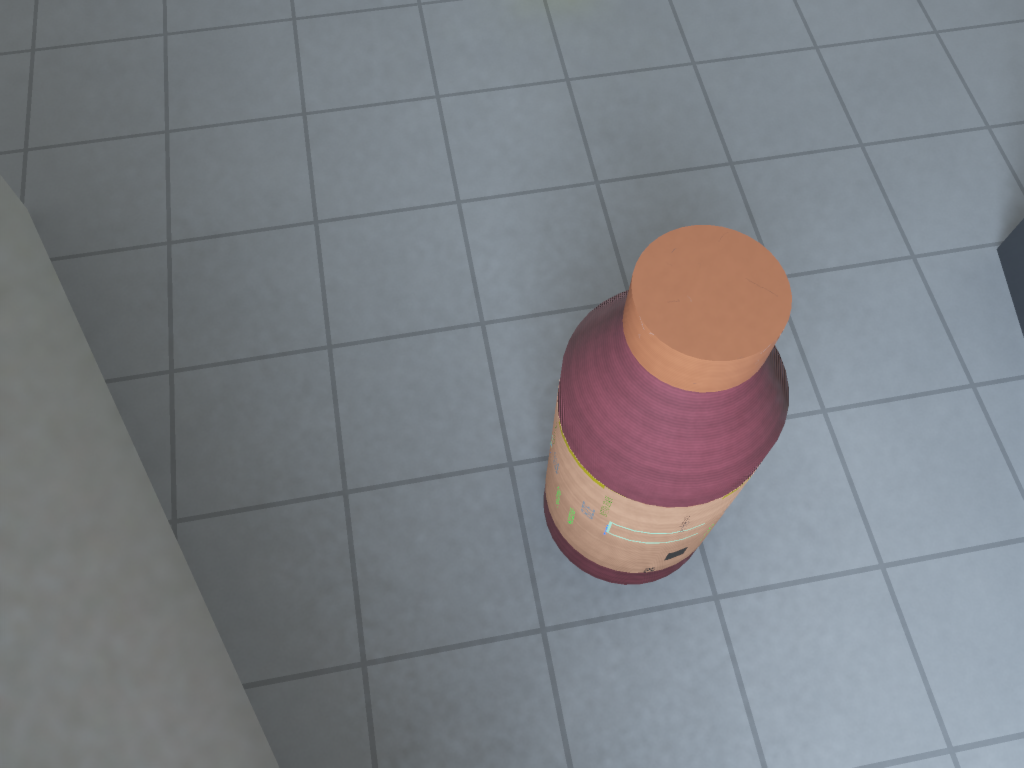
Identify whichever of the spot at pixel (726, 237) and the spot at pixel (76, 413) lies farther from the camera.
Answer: the spot at pixel (76, 413)
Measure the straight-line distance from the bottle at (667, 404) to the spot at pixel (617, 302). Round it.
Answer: about 3 cm
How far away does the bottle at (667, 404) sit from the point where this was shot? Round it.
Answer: about 17 cm
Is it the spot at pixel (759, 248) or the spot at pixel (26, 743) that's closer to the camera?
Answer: the spot at pixel (26, 743)
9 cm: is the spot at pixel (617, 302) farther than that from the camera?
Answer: yes
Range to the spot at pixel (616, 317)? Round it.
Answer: about 18 cm
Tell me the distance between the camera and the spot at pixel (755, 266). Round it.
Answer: about 17 cm
